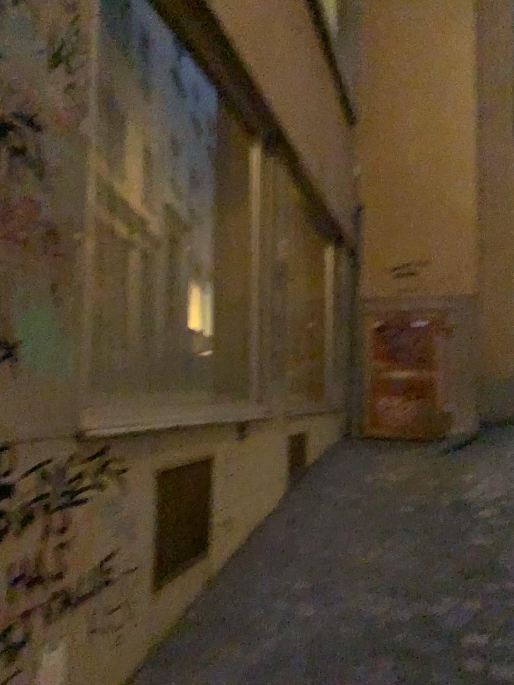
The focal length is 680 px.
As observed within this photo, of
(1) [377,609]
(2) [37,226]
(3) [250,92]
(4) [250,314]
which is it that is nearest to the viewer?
(2) [37,226]

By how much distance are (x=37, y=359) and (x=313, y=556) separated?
2010 millimetres

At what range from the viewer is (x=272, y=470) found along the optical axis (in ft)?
12.4

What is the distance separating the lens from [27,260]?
1686 mm

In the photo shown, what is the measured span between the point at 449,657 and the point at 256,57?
8.96 feet

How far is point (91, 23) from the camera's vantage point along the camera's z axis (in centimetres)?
182

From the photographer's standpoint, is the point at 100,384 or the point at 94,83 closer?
the point at 94,83

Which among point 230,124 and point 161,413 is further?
point 230,124

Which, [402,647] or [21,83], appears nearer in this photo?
[21,83]

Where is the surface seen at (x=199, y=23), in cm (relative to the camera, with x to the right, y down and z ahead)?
(-25, -136, 290)

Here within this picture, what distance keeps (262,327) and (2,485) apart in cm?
263

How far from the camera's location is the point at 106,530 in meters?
1.99

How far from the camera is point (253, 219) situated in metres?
3.98

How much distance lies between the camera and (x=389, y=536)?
341 centimetres

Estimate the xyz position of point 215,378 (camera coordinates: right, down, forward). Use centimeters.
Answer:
(-22, 19, 352)

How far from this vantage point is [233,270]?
376 centimetres

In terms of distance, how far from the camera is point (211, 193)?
3.60 meters

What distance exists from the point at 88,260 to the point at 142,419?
0.57 meters

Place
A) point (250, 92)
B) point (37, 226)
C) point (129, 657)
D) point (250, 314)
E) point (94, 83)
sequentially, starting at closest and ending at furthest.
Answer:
point (37, 226), point (94, 83), point (129, 657), point (250, 92), point (250, 314)

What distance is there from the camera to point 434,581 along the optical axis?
285 centimetres

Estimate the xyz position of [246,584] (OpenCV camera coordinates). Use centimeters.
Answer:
(-4, 105, 291)

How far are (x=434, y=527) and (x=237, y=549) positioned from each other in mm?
1040

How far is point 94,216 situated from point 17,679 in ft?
4.81
